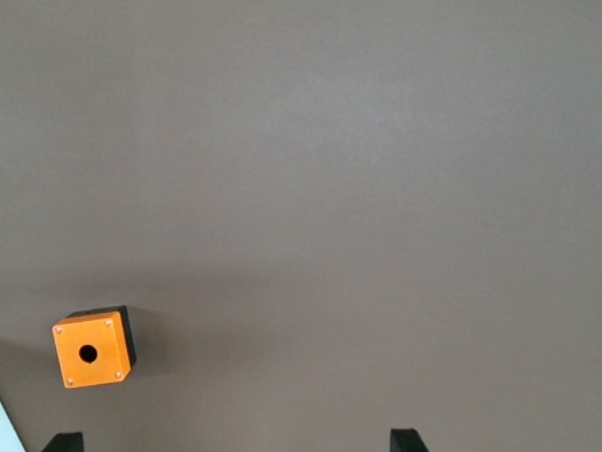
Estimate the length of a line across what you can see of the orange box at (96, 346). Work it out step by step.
True size ≈ 8.5 cm
Opposite edges: (57, 353), (131, 341)
Apparent size = √((131 - 57)² + (353 - 341)²) = 75 px
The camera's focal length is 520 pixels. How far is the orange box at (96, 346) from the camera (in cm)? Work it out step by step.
Depth = focal length × true size / apparent size = 520 × 8.5 / 75 = 58.9 cm
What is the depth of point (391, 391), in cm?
67.3
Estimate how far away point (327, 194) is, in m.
0.635
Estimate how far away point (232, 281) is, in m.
0.652
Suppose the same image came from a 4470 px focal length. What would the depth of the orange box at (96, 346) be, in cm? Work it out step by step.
Depth = focal length × true size / apparent size = 4470 × 8.5 / 75 = 506.6 cm
